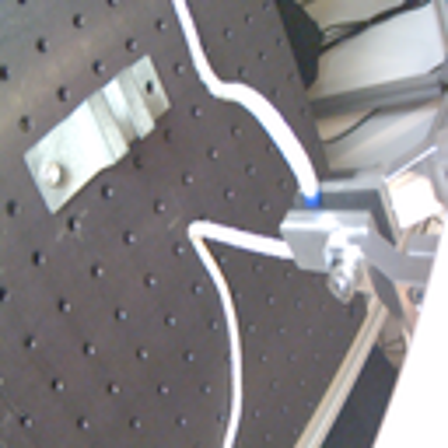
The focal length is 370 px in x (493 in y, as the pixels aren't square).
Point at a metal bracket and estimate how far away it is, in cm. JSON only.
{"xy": [99, 134], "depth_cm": 18.4}
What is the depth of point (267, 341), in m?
0.292
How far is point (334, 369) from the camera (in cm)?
34.9
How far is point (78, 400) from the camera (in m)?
0.202
